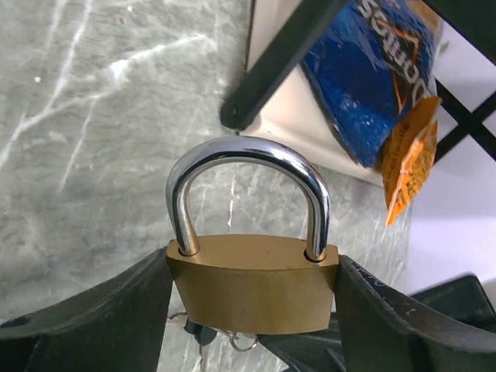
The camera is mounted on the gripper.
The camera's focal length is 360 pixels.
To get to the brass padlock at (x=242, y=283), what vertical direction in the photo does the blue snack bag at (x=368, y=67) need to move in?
down
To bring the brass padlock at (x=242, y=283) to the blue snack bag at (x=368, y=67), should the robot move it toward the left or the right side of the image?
right
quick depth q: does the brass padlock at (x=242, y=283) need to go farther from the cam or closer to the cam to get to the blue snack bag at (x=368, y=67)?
farther
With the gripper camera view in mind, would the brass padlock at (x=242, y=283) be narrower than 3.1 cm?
nope
